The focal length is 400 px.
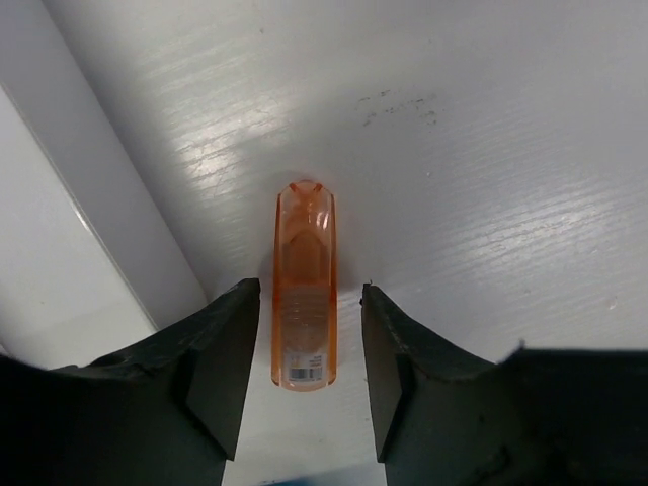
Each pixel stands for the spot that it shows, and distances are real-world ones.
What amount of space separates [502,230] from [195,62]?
0.126m

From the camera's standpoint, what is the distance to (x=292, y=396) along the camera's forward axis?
178 mm

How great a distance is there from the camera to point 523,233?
0.505 feet

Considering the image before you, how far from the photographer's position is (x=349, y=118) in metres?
0.138

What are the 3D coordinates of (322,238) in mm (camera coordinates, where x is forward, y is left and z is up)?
(141, 1, 3)

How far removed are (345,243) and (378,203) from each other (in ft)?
0.065

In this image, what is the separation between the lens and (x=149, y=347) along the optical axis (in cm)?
8.3

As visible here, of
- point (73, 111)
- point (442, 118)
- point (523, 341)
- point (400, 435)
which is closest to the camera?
point (400, 435)

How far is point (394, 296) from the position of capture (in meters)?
0.162

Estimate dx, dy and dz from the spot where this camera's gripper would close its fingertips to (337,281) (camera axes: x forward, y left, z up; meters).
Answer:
(0.010, -0.012, 0.003)

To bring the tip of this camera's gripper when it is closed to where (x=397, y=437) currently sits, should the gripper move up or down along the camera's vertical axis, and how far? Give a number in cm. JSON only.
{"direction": "down", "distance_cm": 1.8}

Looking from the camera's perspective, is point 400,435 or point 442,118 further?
point 442,118

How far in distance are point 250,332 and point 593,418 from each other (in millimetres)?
118

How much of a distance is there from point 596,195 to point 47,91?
0.615 feet

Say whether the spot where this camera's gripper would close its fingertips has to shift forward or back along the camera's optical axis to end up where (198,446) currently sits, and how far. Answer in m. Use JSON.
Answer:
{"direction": "back", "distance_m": 0.065}

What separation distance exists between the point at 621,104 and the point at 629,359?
14.4 cm

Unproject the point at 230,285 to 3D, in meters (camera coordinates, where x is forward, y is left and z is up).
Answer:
(0.159, 0.037, -0.015)

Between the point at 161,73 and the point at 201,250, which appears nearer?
the point at 161,73

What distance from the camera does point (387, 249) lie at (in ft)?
0.509

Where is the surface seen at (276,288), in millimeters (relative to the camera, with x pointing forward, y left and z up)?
(143, 17, -15)

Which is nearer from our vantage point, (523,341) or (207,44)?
(207,44)

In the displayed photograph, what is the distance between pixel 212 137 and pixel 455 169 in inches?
3.47

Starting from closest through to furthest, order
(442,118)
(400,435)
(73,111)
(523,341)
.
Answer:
(400,435)
(73,111)
(442,118)
(523,341)

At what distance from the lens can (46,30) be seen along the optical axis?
0.391 ft

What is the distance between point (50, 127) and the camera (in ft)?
0.350

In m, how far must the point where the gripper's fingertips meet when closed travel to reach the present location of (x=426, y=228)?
0.051

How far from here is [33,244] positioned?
5.82 inches
